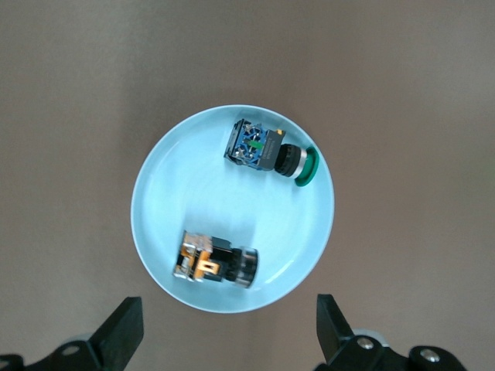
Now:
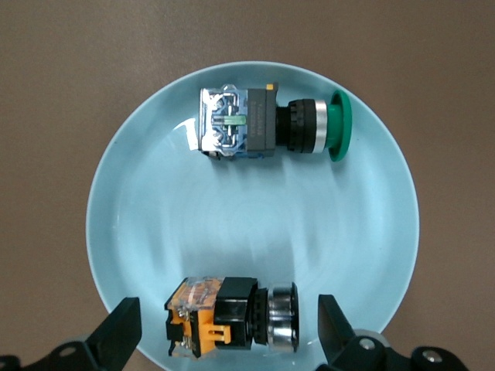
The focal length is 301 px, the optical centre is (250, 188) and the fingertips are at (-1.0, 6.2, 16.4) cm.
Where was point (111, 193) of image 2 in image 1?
[155, 160]
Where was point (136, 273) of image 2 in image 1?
[150, 217]
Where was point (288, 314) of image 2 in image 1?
[251, 266]
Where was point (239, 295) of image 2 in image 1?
[226, 248]
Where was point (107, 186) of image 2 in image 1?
[156, 154]
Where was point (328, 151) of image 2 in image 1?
[294, 178]
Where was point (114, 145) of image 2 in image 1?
[173, 130]
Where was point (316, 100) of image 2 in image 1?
[301, 149]
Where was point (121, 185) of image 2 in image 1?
[163, 156]
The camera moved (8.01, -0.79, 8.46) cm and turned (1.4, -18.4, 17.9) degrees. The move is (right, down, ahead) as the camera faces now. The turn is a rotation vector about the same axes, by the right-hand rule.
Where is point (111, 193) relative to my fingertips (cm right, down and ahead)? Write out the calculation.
In image 1: (155, 160)
Lens distortion: small
Without the rotation = (155, 160) rotated by (-1.4, 18.4, -17.9) degrees = (251, 183)
Parallax in x = 251 − 111 = 140 px
Pixels from centre = 251 − 250 = 1 px
Depth = (focal length × move right − pixels from centre × move ahead) / parallax = (301 × 8.01 − 1 × 8.46) / 140 = (2411.01 − 8.46) / 140 = 2402.55 / 140 = 17.2 cm
Right of the camera = (x − centre x) × depth / focal length = (111 − 250) × 17.2 / 301 = -7.9 cm
Down from the camera = (y − centre y) × depth / focal length = (193 − 188) × 17.2 / 301 = 0.3 cm
From the fingertips = (right, down, depth) − fingertips = (-7.9, 0.3, 17.2) − (-1.0, 6.2, 16.4) = (-6.9, -5.9, 0.8) cm
Would closing now pinch that exact spot? no
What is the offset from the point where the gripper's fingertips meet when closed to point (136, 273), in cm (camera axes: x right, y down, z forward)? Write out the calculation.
In image 1: (150, 217)
Lens distortion: small
Without the rotation = (150, 217) rotated by (-1.4, 18.4, -17.9) degrees = (263, 236)
Parallax in x = 263 − 136 = 127 px
Pixels from centre = 263 − 250 = 13 px
Depth = (focal length × move right − pixels from centre × move ahead) / parallax = (301 × 8.01 − 13 × 8.46) / 127 = (2411.01 − 109.98) / 127 = 2301.03 / 127 = 18.1 cm
Right of the camera = (x − centre x) × depth / focal length = (136 − 250) × 18.1 / 301 = -6.9 cm
Down from the camera = (y − centre y) × depth / focal length = (273 − 188) × 18.1 / 301 = 5.1 cm
From the fingertips = (right, down, depth) − fingertips = (-6.9, 5.1, 18.1) − (-1.0, 6.2, 16.4) = (-5.9, -1.1, 1.7) cm
Would closing now pinch that exact spot? no
